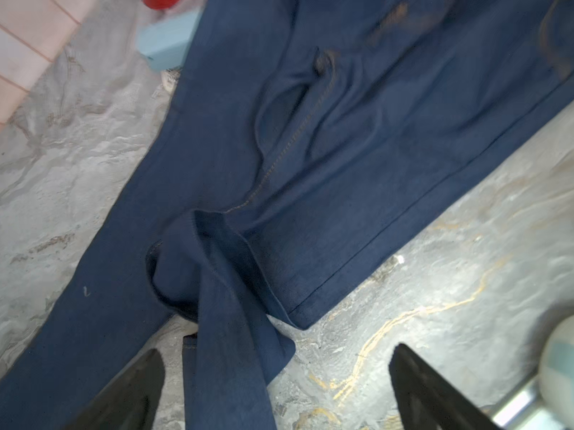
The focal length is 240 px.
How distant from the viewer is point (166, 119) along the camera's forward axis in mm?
305

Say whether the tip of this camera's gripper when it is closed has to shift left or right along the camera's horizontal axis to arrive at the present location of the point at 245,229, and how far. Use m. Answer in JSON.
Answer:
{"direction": "left", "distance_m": 0.044}

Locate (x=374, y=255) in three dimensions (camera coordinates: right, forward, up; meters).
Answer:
(0.090, 0.255, -0.040)

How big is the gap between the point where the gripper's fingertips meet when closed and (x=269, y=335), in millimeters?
158

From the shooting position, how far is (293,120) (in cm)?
27.6

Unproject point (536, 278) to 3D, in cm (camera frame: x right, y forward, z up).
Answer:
(23.2, 23.3, -5.5)

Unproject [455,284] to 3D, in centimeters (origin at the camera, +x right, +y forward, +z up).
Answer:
(16.5, 24.3, -6.4)

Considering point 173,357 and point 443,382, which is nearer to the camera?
point 443,382

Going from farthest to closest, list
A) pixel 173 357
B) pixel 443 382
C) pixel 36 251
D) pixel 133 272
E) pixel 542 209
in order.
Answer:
pixel 36 251 → pixel 133 272 → pixel 173 357 → pixel 542 209 → pixel 443 382

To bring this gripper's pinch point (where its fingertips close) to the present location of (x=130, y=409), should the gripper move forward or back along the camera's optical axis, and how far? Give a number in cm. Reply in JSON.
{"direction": "back", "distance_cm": 2.1}

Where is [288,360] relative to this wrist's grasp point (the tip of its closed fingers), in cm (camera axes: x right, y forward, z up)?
(0.5, 16.0, -9.3)

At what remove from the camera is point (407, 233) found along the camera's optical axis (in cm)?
25.1

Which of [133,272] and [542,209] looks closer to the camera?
[542,209]

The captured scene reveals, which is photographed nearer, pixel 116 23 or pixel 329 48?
pixel 329 48

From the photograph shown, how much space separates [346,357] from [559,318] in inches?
7.61

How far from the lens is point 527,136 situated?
9.48 inches

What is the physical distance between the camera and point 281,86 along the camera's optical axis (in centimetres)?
29.1

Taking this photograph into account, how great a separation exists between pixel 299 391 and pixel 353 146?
25.3 cm

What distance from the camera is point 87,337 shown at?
30.8 centimetres

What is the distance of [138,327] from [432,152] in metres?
0.390

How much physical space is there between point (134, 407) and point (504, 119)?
340mm

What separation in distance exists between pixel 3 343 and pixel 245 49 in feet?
1.705

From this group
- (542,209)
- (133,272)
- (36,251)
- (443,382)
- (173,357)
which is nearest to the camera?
(443,382)

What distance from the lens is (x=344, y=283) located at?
0.841 ft

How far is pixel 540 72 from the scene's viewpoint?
243mm

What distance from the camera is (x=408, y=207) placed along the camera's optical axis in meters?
0.253

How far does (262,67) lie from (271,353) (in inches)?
11.72
